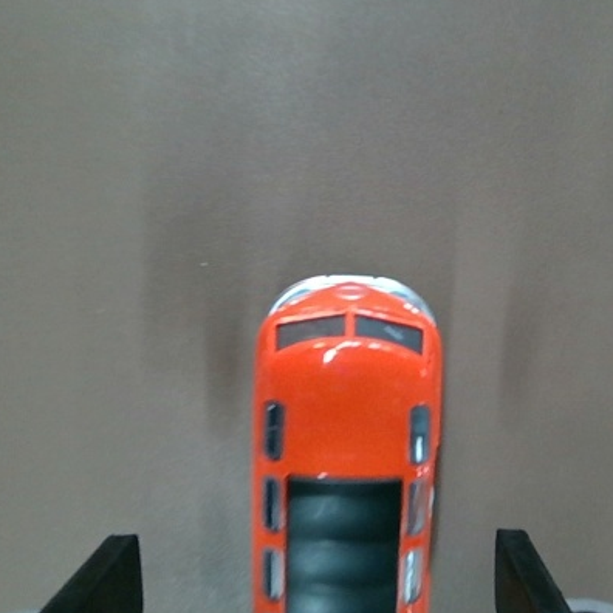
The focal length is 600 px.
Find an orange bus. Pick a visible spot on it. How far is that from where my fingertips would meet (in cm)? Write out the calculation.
Where the fingertips would meet: at (321, 544), depth ≈ 16.4 cm
Orange bus: at (345, 446), depth ≈ 14.0 cm
Forward = object depth - fingertip depth = 14.0 - 16.4 = -2.4 cm
Right of the fingertips ≈ 0.7 cm
Down from the fingertips ≈ -3.2 cm
Straight-line distance = √(forward² + right² + down²) = √((-2.4)² + 0.7² + (-3.2)²) = 4.1 cm
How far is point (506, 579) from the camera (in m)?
0.14
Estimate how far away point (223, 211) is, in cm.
18.2
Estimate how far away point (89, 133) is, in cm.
17.8
